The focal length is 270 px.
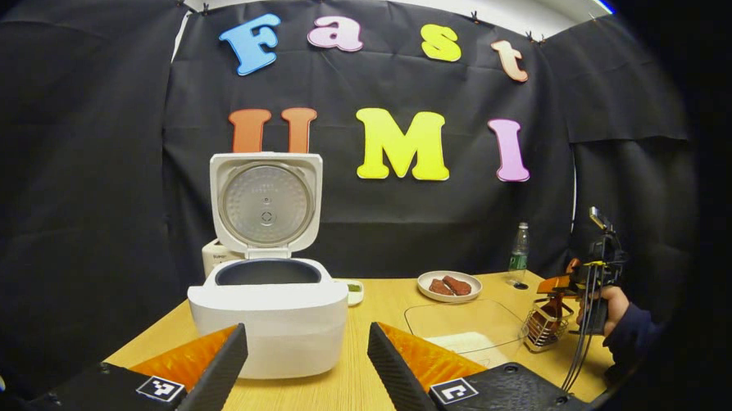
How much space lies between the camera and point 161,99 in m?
0.632

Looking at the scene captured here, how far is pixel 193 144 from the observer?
2.372ft

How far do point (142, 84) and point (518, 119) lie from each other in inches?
54.42

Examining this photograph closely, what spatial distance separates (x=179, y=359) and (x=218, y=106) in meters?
0.931

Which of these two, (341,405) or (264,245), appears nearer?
(341,405)

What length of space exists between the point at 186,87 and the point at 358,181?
753mm

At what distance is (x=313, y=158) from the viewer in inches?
19.10

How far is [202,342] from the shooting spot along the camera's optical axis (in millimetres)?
94

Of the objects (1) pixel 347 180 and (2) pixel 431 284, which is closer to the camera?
(2) pixel 431 284

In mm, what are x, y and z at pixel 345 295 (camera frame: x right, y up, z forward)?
(-22, -127, 306)

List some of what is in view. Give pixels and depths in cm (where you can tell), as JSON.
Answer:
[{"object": "clear rice container", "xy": [463, 321]}, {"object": "plastic bottle", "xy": [517, 250], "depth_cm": 68.0}, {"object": "white rice cooker", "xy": [269, 317], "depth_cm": 25.3}, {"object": "wire chopstick holder", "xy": [543, 324]}, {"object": "small dish", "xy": [354, 291]}]

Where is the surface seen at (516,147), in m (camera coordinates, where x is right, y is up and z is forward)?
(0.597, 0.255, 0.884)

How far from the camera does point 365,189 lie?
850 mm

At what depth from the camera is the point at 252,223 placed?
0.487 m

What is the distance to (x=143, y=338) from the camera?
0.914ft

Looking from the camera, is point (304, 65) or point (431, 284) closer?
point (431, 284)

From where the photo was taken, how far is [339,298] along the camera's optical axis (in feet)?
0.969

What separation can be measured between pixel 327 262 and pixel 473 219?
542mm
